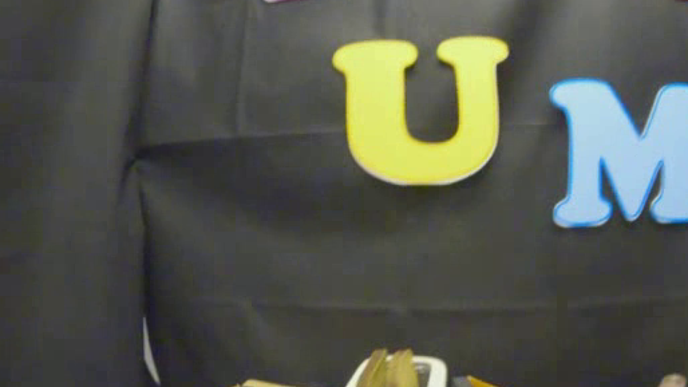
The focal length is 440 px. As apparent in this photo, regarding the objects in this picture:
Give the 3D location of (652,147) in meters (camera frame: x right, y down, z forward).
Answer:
(0.468, -0.083, 0.523)

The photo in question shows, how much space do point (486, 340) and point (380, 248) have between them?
249 mm

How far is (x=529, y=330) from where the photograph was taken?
2.004 feet

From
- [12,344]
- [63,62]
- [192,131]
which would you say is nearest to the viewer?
[12,344]

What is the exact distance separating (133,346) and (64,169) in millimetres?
390

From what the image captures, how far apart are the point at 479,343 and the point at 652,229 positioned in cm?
35.1

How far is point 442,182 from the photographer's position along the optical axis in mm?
624

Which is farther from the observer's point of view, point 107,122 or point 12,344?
point 107,122

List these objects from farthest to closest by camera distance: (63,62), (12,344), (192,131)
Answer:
(192,131), (63,62), (12,344)

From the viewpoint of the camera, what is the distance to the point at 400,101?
62.6cm

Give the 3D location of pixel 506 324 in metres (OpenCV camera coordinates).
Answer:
(0.261, 0.238, 0.621)

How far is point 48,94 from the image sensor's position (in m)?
0.560

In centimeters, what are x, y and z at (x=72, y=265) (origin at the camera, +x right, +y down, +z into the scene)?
(-45.6, 13.4, 60.5)

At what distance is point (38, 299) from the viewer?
1.781 feet

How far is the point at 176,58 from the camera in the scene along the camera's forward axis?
74.5cm

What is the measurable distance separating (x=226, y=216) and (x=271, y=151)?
15.5 cm

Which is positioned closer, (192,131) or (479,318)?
(479,318)

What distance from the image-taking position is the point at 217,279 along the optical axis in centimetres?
75.6

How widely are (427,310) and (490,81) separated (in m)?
0.417

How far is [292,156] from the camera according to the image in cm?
69.2

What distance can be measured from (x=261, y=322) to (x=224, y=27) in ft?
2.039

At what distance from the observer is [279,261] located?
0.717m
